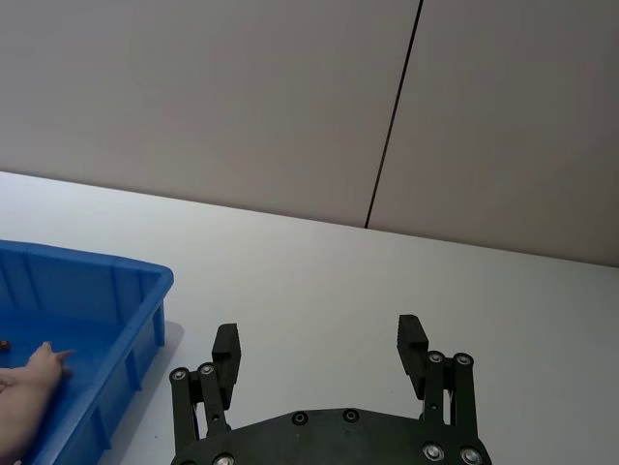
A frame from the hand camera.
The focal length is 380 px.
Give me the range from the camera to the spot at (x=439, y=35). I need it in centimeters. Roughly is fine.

45 cm.

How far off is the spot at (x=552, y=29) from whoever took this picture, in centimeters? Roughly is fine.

44 cm.

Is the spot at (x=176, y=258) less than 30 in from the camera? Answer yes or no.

Yes.

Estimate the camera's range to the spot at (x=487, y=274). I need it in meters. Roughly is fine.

0.52 m.

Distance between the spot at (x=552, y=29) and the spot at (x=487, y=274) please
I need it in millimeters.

307 mm.

